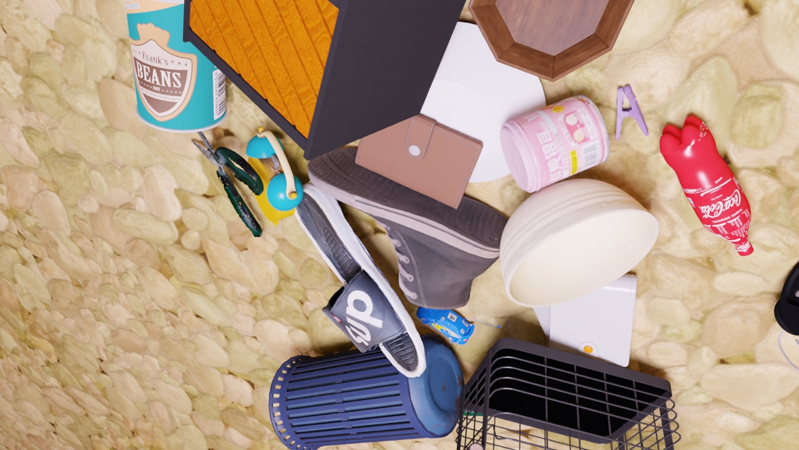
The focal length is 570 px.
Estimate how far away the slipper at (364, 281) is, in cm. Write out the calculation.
Opposite edges: (303, 189), (422, 373)
True size parallel to the image plane ≈ 25.8 cm
Size in the image = sqrt((422 - 303)^2 + (373 - 189)^2) = 219 px
Depth = focal length * true size / size in the image = 570 * 25.8 / 219 = 67.2 cm
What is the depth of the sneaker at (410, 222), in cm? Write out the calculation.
Opposite edges: (308, 173), (499, 255)
True size parallel to the image plane ≈ 23.4 cm
Size in the image = sqrt((499 - 308)^2 + (255 - 173)^2) = 208 px
Depth = focal length * true size / size in the image = 570 * 23.4 / 208 = 64.1 cm
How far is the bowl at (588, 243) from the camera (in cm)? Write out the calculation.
Opposite edges: (500, 241), (655, 241)
True size parallel to the image plane ≈ 15.0 cm
Size in the image = 655 - 500 = 155 px
Depth = focal length * true size / size in the image = 570 * 15.0 / 155 = 55.2 cm
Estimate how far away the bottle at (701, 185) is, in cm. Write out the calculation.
Opposite edges: (673, 125), (745, 256)
True size parallel to the image plane ≈ 13.3 cm
Size in the image = sqrt((745 - 673)^2 + (256 - 125)^2) = 149 px
Depth = focal length * true size / size in the image = 570 * 13.3 / 149 = 50.9 cm
